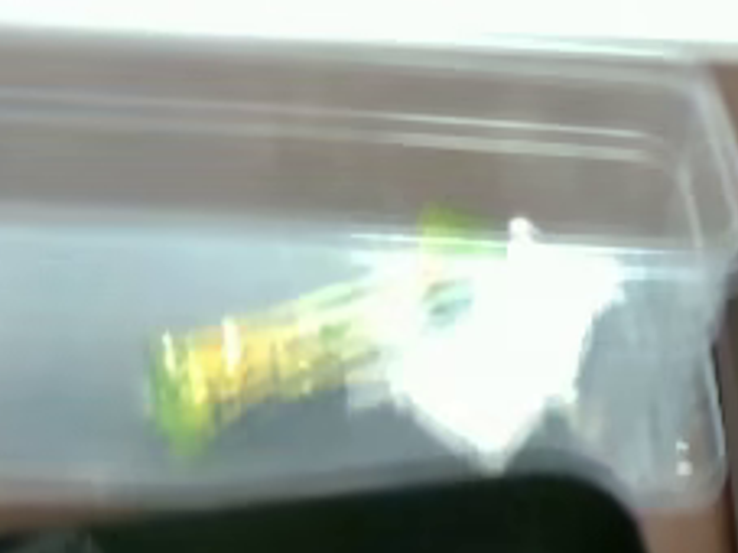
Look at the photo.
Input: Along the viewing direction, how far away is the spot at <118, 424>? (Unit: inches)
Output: It's roughly 14 inches from the lens.
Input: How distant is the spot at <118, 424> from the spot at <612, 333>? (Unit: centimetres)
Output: Somewhere around 16 centimetres.
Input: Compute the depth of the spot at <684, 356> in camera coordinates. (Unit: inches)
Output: Its depth is about 12 inches.
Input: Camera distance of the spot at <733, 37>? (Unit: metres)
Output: Approximately 0.59 metres.
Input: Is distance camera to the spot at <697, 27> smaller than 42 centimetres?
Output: Nope.
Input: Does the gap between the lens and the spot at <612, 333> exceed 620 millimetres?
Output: Nope.
